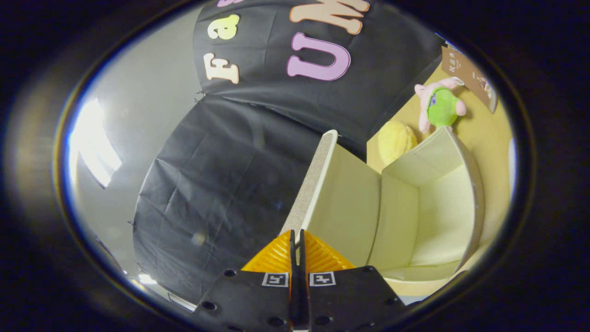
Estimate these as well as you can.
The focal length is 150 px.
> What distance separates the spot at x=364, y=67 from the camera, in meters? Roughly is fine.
I'd say 0.50 m.
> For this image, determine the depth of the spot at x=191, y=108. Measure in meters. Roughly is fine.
Somewhere near 0.90 m.
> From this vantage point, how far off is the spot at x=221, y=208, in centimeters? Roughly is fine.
The depth is 68 cm.
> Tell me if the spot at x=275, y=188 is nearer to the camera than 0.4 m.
no
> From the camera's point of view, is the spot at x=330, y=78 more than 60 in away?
no
